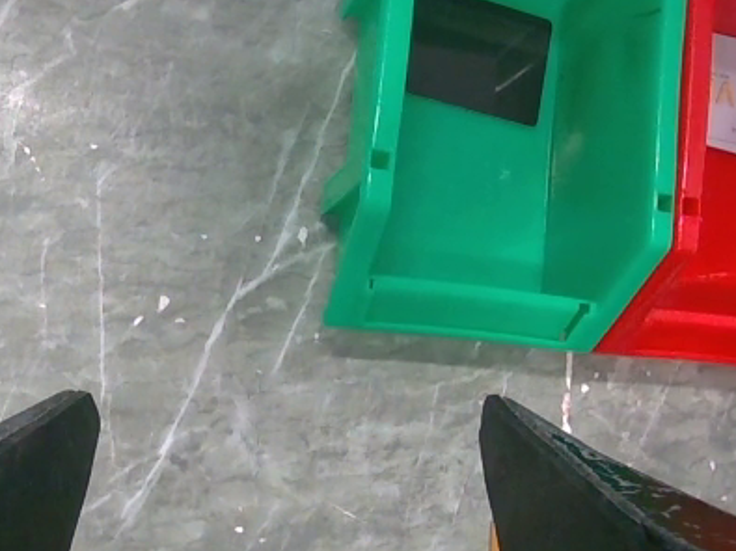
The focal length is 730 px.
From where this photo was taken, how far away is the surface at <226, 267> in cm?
31.3

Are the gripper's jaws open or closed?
Open

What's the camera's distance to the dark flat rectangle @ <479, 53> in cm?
35.3

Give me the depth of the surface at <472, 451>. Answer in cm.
33.6

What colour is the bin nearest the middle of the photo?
Green

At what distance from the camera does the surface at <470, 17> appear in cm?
35.3

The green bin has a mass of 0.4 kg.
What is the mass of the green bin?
The green bin has a mass of 0.4 kg.

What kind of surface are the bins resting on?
A grey, marble-patterned surface

